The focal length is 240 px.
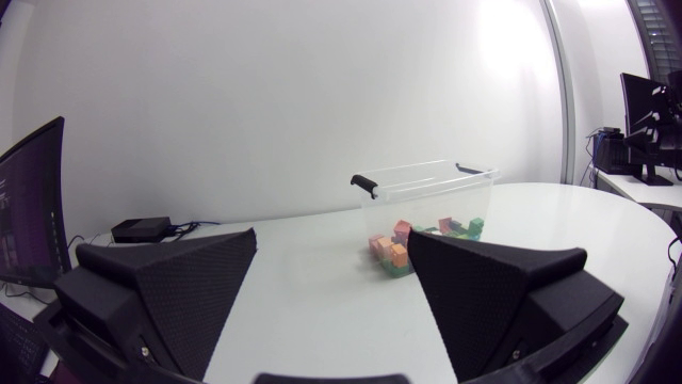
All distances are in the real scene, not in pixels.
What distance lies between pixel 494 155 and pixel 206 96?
1164 mm

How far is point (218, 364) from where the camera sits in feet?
0.743

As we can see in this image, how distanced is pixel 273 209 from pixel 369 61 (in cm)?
60.9

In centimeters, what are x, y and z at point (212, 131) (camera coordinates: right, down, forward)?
(-40.3, -14.4, 74.4)

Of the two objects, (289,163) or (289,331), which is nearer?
(289,331)

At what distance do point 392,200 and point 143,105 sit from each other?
926 millimetres

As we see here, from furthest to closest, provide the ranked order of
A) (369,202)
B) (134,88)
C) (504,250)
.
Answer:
(134,88)
(369,202)
(504,250)

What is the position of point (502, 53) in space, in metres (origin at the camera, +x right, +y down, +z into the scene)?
(0.783, -0.548, 0.797)

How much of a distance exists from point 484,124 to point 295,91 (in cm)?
75.9

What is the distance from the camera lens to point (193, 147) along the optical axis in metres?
0.746

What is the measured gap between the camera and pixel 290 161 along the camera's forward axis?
31.17 inches

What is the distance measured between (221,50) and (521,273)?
902 millimetres

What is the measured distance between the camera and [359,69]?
2.493 ft

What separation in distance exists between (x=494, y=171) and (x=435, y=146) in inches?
17.72

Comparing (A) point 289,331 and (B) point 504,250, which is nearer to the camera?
(B) point 504,250

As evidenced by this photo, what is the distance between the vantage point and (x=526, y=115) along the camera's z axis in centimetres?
86.3

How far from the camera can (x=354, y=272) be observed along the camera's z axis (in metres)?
0.453

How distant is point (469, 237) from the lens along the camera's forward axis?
0.434m

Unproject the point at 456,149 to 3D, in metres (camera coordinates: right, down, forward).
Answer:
(0.488, -0.094, 0.848)

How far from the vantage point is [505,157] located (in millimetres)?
883

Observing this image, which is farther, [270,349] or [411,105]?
[411,105]

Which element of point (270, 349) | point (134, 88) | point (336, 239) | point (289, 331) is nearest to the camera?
point (270, 349)

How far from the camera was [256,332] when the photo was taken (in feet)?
0.984
